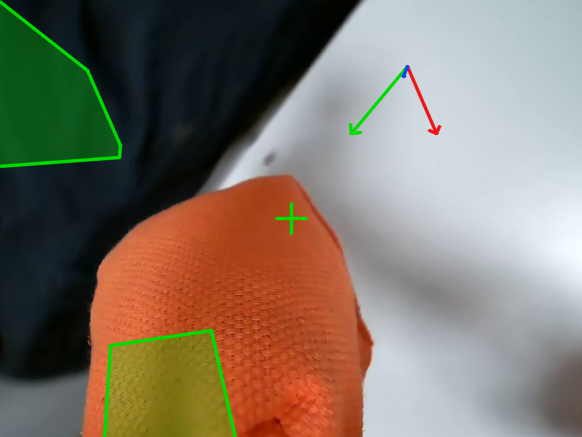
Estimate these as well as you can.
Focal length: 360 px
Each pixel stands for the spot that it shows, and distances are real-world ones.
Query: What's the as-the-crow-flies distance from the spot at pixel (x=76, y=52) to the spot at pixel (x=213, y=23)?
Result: 14.3 cm
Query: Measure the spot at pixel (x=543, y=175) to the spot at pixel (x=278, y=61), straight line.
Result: 24.5 cm
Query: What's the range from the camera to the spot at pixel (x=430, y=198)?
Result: 25.9 cm
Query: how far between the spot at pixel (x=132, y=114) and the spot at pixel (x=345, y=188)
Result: 23.5 cm
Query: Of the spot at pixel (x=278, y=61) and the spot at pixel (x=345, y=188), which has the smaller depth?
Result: the spot at pixel (x=345, y=188)
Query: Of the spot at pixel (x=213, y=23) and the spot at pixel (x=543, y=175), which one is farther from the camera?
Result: the spot at pixel (x=213, y=23)
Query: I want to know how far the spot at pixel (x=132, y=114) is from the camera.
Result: 36.3 cm
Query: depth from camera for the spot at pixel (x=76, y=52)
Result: 34.5 cm
